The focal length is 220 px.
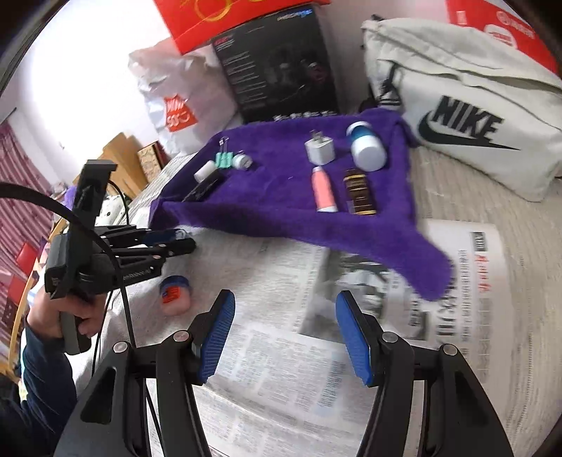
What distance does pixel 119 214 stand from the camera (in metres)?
0.947

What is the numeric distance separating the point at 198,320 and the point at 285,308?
3.67 inches

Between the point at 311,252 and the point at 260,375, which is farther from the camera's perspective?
the point at 311,252

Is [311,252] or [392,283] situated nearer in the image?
[392,283]

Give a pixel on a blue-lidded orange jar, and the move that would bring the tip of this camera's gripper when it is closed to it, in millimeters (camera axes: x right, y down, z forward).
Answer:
(174, 293), offset (-109, 16, 56)

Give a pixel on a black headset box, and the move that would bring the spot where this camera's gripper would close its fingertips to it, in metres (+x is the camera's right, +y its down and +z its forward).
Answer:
(281,63), offset (-0.008, -0.344, 0.157)

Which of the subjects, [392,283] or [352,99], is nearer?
[392,283]

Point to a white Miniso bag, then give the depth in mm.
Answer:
(179,102), 323 mm

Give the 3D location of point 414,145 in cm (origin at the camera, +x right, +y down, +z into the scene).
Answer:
(18.2, -13.3, 24.5)

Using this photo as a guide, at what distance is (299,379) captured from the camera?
12.8 centimetres

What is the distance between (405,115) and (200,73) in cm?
37.8

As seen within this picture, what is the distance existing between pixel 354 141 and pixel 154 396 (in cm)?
34.7

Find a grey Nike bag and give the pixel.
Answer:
[463, 119]

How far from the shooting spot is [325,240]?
0.604 ft

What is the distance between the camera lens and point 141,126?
0.634 m

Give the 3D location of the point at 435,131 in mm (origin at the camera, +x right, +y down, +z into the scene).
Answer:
(191, -137, 200)

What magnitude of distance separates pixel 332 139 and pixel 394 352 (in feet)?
0.993

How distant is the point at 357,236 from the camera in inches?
6.36

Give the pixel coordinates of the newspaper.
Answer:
(299,351)

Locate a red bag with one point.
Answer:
(224, 17)

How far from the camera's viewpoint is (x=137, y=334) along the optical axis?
0.603 ft

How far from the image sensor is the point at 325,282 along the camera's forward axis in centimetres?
17.2

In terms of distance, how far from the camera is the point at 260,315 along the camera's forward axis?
170 mm
